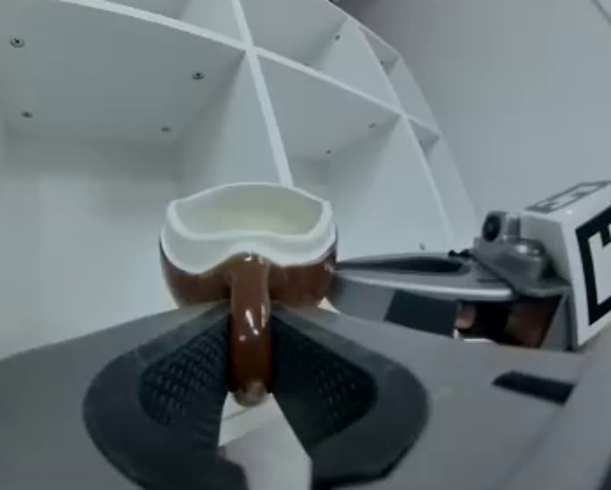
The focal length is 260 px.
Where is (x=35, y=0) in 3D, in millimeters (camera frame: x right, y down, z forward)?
(-209, -182, 80)

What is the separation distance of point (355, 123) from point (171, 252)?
49.8cm

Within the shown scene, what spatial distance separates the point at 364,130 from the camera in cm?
56.0

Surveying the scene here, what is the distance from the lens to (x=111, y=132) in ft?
0.98

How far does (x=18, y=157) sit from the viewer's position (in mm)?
213

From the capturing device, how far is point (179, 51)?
20.3 centimetres

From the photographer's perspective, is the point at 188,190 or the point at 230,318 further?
the point at 188,190

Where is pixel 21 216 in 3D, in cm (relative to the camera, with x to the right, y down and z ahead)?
(-35.6, -1.0, 22.3)

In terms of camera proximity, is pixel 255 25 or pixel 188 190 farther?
pixel 255 25

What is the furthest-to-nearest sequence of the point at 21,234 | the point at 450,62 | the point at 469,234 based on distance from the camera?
the point at 450,62 > the point at 469,234 > the point at 21,234

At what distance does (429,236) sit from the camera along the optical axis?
1.795ft

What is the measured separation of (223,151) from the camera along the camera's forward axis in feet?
0.94

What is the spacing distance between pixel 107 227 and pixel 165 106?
194mm

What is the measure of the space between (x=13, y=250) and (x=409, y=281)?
1.361 feet

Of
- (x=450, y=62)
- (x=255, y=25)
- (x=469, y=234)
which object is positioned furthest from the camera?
(x=450, y=62)

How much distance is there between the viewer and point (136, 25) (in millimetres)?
151

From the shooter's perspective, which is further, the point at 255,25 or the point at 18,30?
the point at 255,25

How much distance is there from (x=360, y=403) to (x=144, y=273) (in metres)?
0.37

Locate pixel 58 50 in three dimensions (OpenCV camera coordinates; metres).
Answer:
(-0.231, -0.174, 0.135)

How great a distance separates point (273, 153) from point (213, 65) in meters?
0.14

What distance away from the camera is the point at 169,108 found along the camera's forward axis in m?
0.29

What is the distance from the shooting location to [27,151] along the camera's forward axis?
223 mm

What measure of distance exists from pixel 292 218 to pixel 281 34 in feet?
2.12
